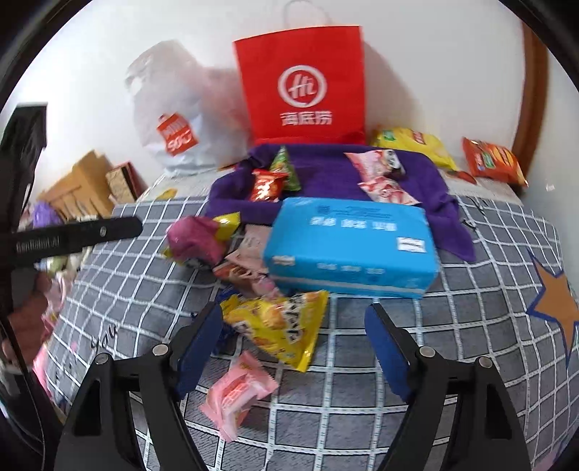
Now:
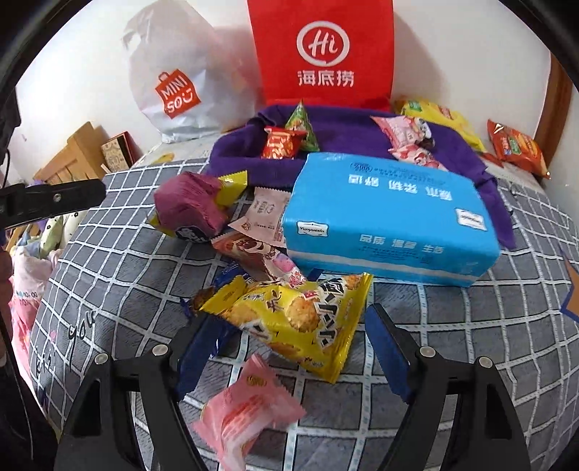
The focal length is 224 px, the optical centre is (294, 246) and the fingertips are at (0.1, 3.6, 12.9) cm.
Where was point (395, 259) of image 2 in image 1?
[350, 279]
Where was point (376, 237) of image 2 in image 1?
[330, 265]
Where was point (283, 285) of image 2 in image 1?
[263, 300]
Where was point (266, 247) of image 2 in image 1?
[254, 274]
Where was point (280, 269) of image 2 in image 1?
[265, 289]
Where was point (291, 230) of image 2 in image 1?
[269, 262]
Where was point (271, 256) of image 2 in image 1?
[258, 280]
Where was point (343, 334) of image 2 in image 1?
[308, 335]
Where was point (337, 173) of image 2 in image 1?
[303, 216]
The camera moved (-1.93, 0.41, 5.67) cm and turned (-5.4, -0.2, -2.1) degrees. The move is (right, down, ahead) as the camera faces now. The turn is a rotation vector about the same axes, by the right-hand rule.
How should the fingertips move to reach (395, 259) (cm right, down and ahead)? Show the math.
Same point in image 1: (350, 279)
Lens distortion: too large to triangulate
Depth by eye ≈ 13.8 cm
Right of the camera ≈ 6.7 cm
Down from the camera ≈ 0.8 cm
From the fingertips = (right, down, depth) − fingertips = (6.7, 0.8, 13.8) − (0.1, 3.6, 12.9) = (6.6, -2.8, 0.9) cm
Between the fingers? no
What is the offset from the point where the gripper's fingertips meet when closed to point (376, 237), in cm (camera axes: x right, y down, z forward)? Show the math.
Same point in image 1: (330, 265)
Lens distortion: too large to triangulate
Depth by eye ≈ 12.6 cm
Right of the camera ≈ 4.9 cm
Down from the camera ≈ -0.5 cm
From the fingertips = (right, down, depth) − fingertips = (4.9, -0.5, 12.6) − (0.1, 3.6, 12.9) = (4.8, -4.1, -0.3) cm
Between the fingers? no
